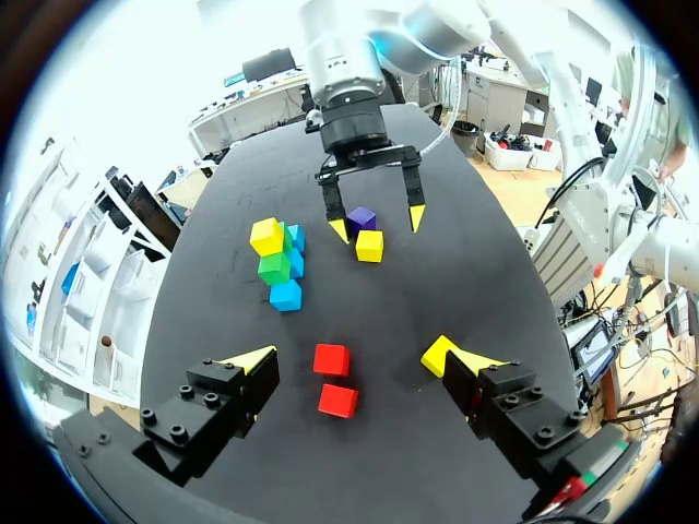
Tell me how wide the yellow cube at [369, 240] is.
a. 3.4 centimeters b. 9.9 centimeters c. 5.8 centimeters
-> a. 3.4 centimeters
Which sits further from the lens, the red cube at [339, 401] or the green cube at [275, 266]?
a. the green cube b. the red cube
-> a. the green cube
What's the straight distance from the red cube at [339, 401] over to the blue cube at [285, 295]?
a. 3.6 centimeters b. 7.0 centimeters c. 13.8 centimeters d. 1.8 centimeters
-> c. 13.8 centimeters
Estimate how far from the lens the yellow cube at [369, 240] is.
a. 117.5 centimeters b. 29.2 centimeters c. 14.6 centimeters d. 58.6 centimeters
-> b. 29.2 centimeters
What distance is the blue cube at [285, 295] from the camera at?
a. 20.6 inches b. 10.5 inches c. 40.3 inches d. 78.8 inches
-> b. 10.5 inches
